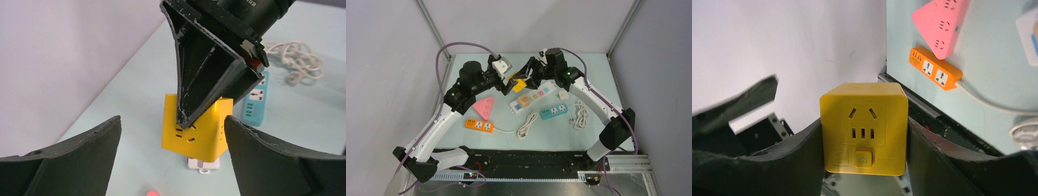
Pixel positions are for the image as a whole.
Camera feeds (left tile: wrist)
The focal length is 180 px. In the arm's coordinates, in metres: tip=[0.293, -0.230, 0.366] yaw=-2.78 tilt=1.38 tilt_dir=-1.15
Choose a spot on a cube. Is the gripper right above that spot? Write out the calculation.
Cube: pixel (199, 134)
Spot straight below the gripper: (180, 130)
Gap right in the picture ≈ 0.019 m
Gap up in the picture ≈ -0.007 m
Picture right, in the arm's axes = (cos(yaw), sin(yaw)) = (cos(-2.78), sin(-2.78)) = (-0.935, -0.354)
Picture up, in the arm's axes = (-sin(yaw), cos(yaw)) = (0.354, -0.935)
Move = gap right · picture right + gap up · picture up = 0.019 · (-0.935, -0.354) + (-0.007) · (0.354, -0.935) = (-0.020, 0.000) m
Target = tip + move = (0.293, -0.230) + (-0.020, 0.000) = (0.273, -0.230) m
Distance to move = √((-0.020)² + 0.000²) = 0.02000 m
Lined up (within 0.02 m)? 0.02000 ≥ 0.02, so no
